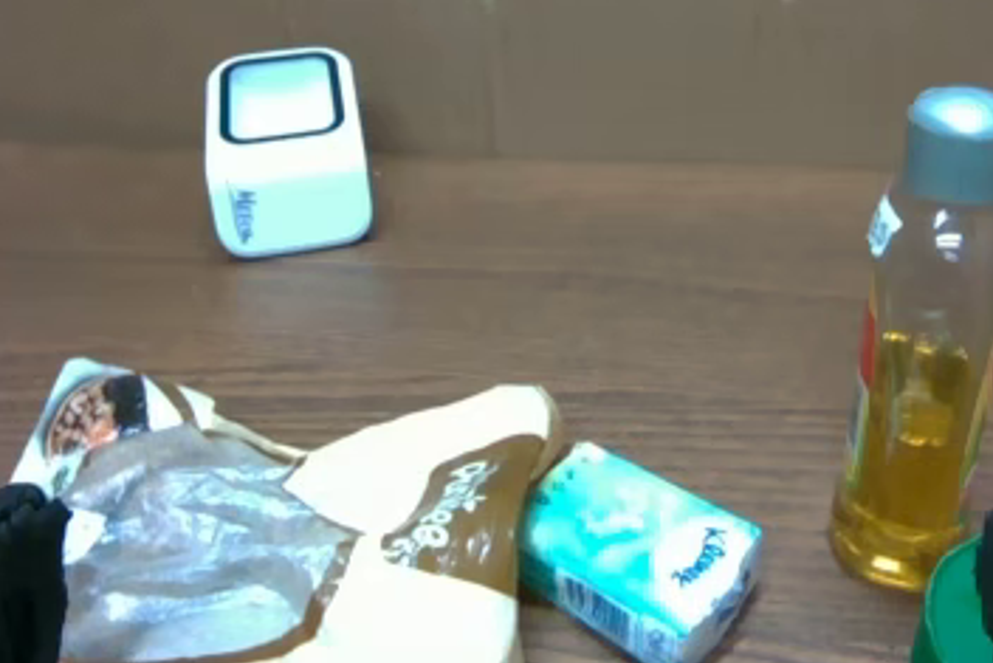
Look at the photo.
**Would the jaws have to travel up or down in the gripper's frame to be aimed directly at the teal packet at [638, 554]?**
Move down.

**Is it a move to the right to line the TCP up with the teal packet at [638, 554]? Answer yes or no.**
Yes

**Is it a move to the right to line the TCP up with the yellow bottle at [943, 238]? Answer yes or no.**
Yes

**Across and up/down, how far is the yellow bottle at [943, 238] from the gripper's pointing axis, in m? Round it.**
Go 0.11 m right and 0.05 m down.

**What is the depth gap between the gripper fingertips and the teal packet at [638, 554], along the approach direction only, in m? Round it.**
Roughly 0.15 m.

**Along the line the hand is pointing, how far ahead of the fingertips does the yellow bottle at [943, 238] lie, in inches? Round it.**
About 6 in, forward only.

